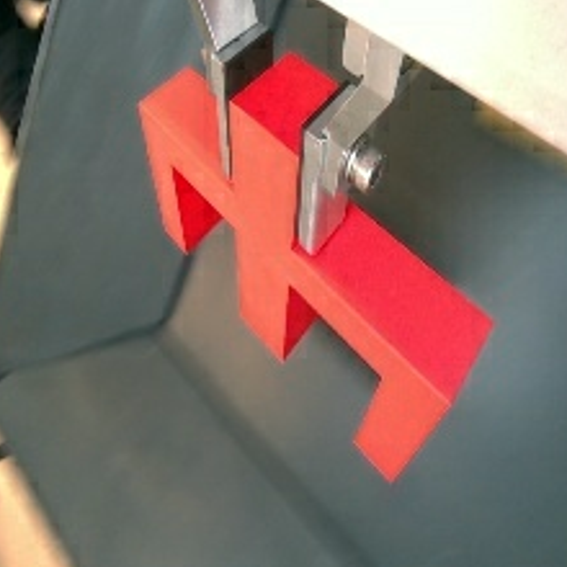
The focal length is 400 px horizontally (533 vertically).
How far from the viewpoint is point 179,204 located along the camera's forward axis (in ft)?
0.65

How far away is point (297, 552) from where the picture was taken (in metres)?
0.43

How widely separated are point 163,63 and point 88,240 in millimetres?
180

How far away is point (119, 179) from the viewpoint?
455 millimetres

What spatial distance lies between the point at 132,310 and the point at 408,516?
1.202ft

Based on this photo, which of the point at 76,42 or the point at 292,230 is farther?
the point at 76,42

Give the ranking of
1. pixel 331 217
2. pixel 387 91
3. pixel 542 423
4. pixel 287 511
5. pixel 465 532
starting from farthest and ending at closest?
1. pixel 287 511
2. pixel 465 532
3. pixel 542 423
4. pixel 331 217
5. pixel 387 91

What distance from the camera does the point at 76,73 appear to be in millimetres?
404

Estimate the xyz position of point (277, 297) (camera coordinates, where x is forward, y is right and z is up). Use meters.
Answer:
(0.170, -0.003, -0.004)

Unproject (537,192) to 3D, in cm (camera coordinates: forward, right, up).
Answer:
(35.5, 21.7, 5.9)

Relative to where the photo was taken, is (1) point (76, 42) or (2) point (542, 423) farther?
(1) point (76, 42)

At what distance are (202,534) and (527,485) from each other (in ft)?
1.04

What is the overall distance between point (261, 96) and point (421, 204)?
0.30m

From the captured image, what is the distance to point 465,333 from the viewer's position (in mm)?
129

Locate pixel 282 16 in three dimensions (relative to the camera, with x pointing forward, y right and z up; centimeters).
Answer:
(44.6, -0.2, 22.4)

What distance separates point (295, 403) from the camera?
0.46 m

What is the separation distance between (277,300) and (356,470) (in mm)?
308

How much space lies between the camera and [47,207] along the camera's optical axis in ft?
1.45

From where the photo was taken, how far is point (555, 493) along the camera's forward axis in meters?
0.36

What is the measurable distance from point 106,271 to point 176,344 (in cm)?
11.3

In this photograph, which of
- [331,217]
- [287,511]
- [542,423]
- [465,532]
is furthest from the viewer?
[287,511]

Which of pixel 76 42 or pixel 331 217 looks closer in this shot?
pixel 331 217

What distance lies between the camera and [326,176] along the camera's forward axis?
0.374ft
